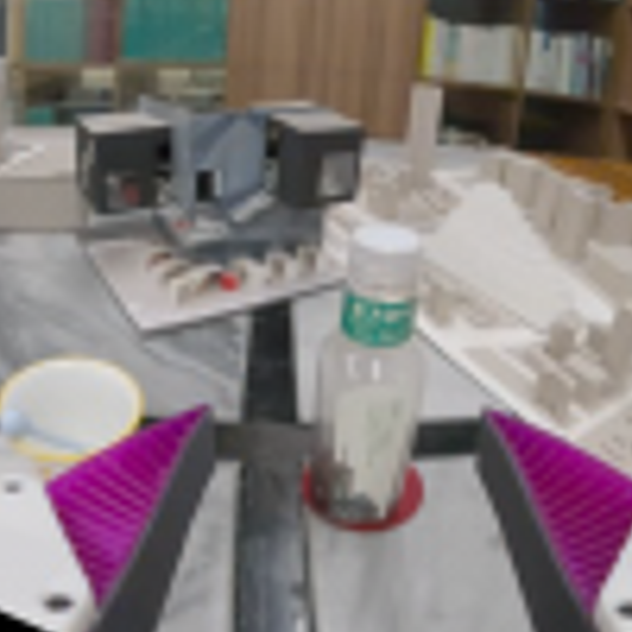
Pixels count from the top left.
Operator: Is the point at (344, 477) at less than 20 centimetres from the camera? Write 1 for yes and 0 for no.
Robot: 0
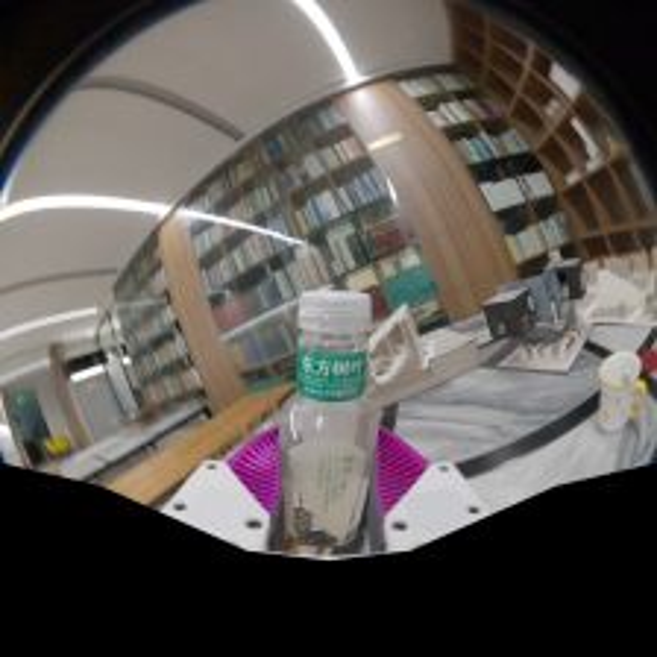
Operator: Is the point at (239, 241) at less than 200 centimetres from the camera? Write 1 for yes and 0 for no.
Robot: 0
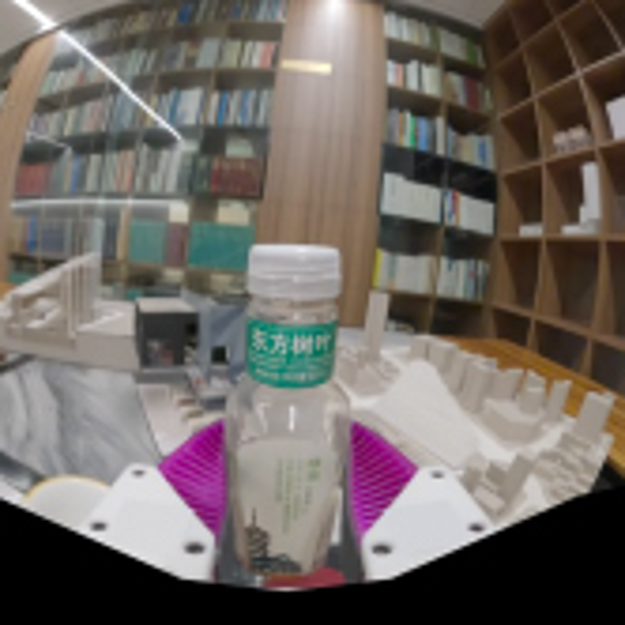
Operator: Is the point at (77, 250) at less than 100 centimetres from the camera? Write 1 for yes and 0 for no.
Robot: 0
